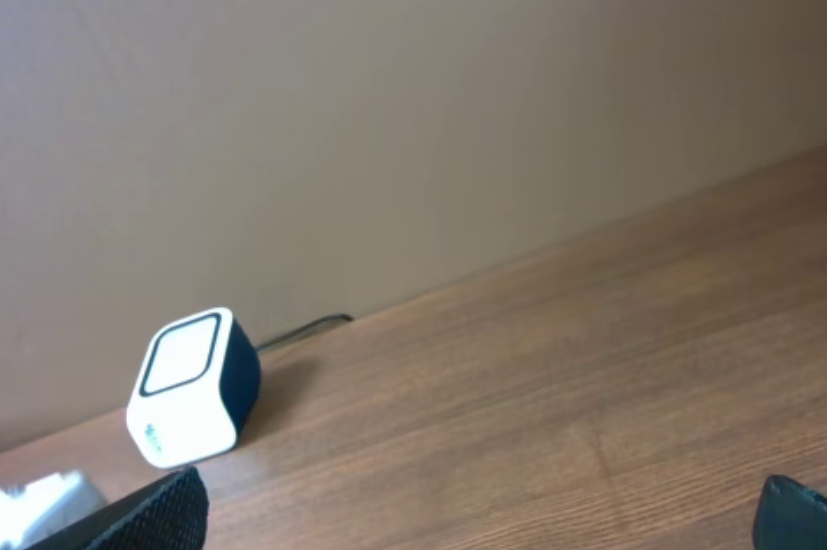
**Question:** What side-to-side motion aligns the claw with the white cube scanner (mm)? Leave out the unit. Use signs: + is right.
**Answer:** -238

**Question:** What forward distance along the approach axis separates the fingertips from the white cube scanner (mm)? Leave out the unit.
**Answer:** 316

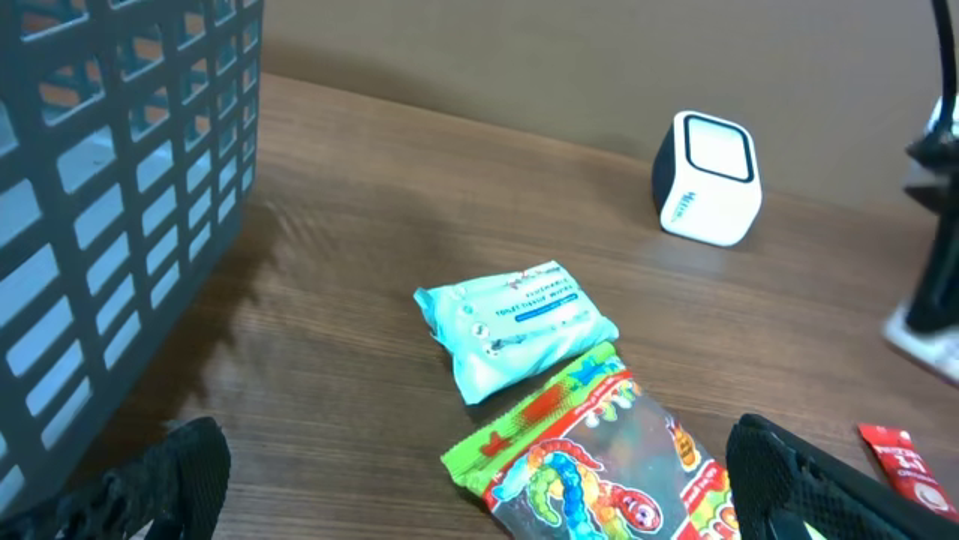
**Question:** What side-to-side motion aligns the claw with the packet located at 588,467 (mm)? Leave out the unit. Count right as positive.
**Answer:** +52

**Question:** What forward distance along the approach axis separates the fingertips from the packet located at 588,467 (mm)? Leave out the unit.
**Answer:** 97

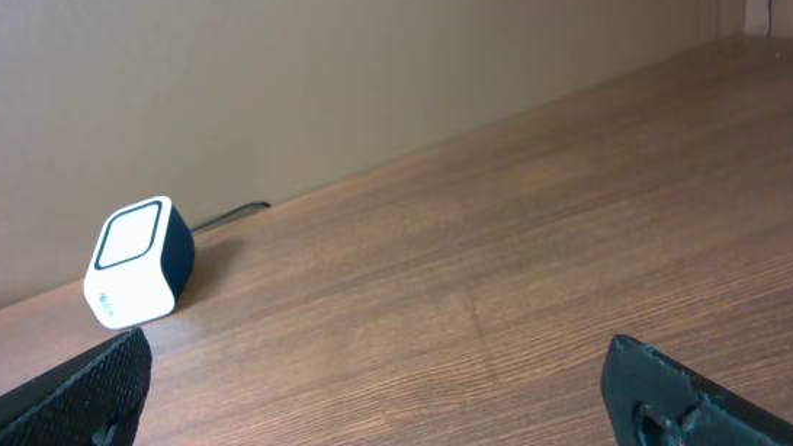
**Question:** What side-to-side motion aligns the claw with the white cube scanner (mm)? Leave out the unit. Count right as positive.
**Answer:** -238

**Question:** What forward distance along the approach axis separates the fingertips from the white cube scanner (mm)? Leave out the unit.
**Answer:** 315

